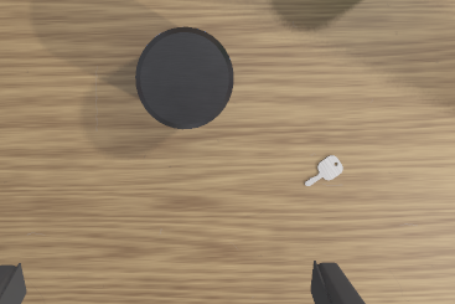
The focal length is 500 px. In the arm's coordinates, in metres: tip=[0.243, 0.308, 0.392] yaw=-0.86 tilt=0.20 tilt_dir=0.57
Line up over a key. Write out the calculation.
Key: pixel (326, 170)
Where the gripper would land: (177, 134)
Error right in the image ≈ 0.148 m
Error up in the image ≈ -0.038 m
Image right, in the arm's axes = (cos(yaw), sin(yaw)) = (cos(-0.86), sin(-0.86)) = (0.652, -0.758)
Image up, in the arm's axes = (-sin(yaw), cos(yaw)) = (0.758, 0.652)
Move = error right * image right + error up * image up = 0.148 * (0.652, -0.758) + (-0.038) * (0.758, 0.652) = (0.068, -0.137) m
Goal = tip + move = (0.243, 0.308) + (0.068, -0.137) = (0.311, 0.171) m
Distance to move = sqrt(0.068^2 + (-0.137)^2) = 0.153 m
Lined up to begin with (within 0.02 m)? 0.153 >= 0.02, so no
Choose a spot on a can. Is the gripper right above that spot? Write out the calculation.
Can: pixel (184, 77)
Where the gripper would land: (177, 134)
Error right in the image ≈ 0.007 m
Error up in the image ≈ 0.055 m
Image right, in the arm's axes = (cos(yaw), sin(yaw)) = (cos(-0.86), sin(-0.86)) = (0.652, -0.758)
Image up, in the arm's axes = (-sin(yaw), cos(yaw)) = (0.758, 0.652)
Move = error right * image right + error up * image up = 0.007 * (0.652, -0.758) + 0.055 * (0.758, 0.652) = (0.046, 0.031) m
Goal = tip + move = (0.243, 0.308) + (0.046, 0.031) = (0.289, 0.339) m
Distance to move = sqrt(0.046^2 + 0.031^2) = 0.055 m
Lined up (within 0.02 m)? 0.055 >= 0.02, so no
